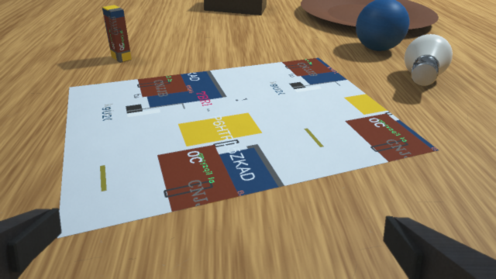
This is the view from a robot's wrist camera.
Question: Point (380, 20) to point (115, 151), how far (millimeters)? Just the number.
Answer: 352

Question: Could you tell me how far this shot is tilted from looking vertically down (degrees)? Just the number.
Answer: 55

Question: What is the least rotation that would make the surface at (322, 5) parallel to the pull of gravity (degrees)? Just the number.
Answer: 73

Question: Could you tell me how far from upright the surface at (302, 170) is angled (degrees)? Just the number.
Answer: 90

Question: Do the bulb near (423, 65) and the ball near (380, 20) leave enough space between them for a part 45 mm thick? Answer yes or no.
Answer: no

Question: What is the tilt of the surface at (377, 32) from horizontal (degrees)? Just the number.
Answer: 88

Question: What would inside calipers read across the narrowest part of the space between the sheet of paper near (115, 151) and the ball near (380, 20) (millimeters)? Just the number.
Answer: 65

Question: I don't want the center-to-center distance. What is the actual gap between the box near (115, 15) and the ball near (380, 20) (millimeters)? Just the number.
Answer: 292

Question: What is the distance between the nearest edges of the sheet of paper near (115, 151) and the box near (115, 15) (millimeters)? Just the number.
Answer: 51

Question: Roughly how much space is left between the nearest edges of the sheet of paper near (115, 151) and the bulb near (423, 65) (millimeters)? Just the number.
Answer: 48

